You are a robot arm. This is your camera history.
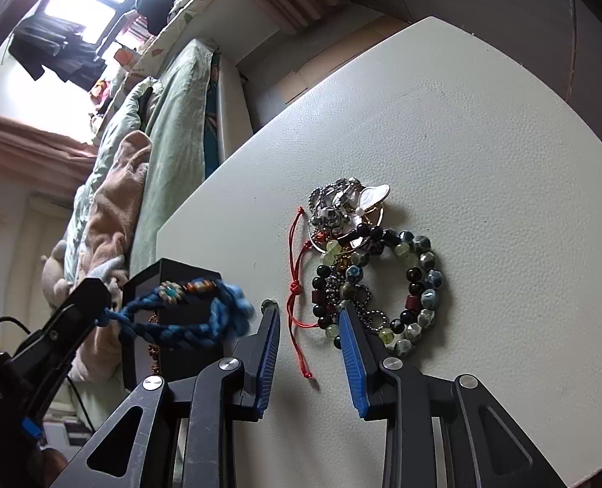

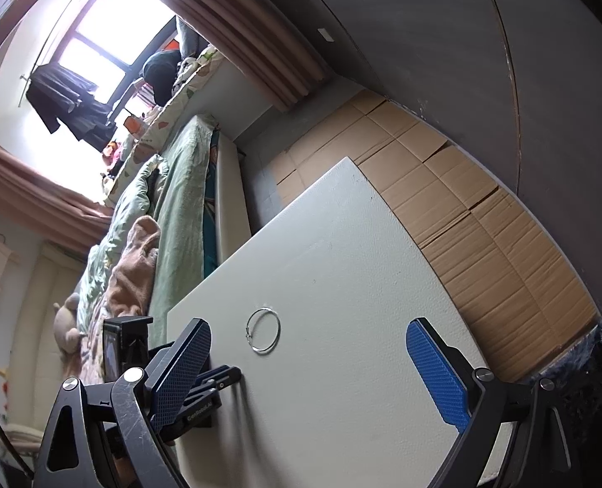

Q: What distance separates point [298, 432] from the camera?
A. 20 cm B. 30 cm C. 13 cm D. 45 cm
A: A
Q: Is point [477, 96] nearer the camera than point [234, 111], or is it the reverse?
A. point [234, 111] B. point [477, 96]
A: B
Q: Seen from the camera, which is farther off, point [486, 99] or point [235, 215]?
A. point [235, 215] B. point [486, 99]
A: A
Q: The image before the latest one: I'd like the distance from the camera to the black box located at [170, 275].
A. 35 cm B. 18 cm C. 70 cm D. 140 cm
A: B
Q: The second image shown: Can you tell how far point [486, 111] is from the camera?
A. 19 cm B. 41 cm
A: B
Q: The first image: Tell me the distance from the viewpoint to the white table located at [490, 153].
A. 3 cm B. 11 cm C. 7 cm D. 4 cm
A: B
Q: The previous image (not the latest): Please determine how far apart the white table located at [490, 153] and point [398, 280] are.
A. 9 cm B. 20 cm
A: A
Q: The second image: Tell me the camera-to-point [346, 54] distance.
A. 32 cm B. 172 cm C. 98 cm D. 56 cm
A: C
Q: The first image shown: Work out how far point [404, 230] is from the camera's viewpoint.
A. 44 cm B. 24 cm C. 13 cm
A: C
